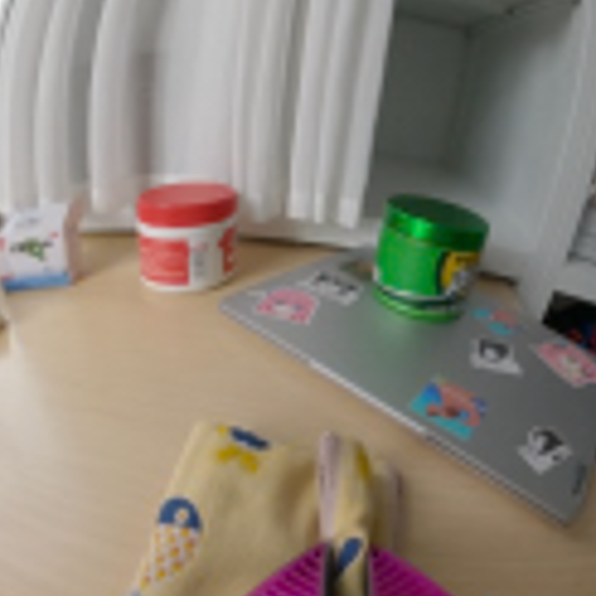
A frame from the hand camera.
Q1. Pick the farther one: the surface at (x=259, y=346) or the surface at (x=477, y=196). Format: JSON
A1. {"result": "surface at (x=477, y=196)"}

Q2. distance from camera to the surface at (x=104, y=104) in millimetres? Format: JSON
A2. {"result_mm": 389}

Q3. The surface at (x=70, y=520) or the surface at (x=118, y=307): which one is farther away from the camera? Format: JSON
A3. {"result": "surface at (x=118, y=307)"}

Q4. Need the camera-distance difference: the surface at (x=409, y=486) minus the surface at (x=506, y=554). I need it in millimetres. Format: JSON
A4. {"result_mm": 42}

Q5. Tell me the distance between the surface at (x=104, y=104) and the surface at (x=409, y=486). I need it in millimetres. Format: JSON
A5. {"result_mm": 460}

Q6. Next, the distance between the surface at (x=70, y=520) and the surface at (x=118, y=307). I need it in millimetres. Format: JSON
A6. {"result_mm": 223}

